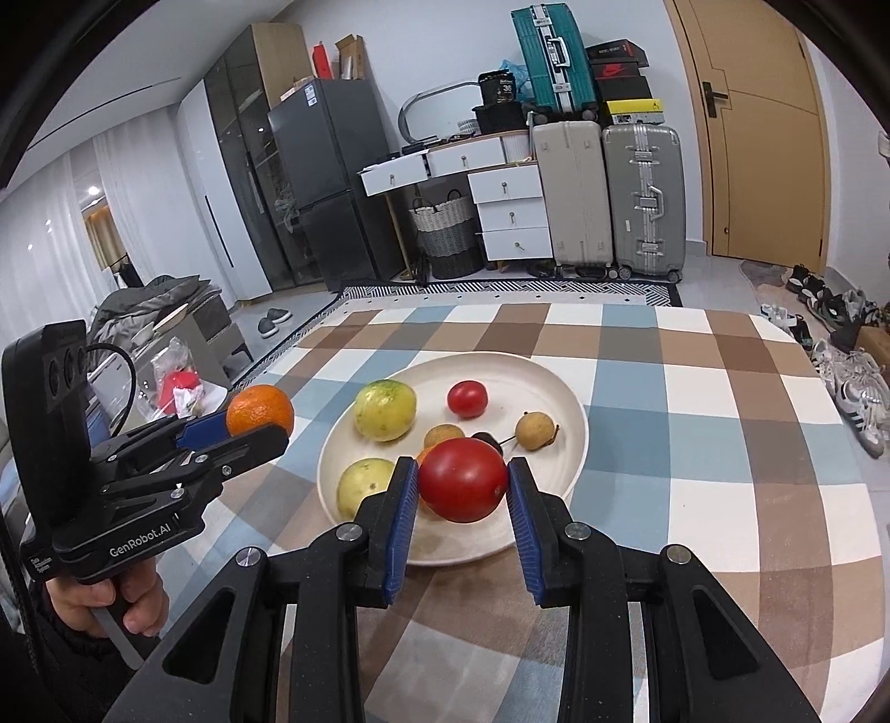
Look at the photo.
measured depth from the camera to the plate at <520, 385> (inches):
11.1
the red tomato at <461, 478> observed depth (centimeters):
10.7
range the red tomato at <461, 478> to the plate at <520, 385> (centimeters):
18.4
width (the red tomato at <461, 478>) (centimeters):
2.9
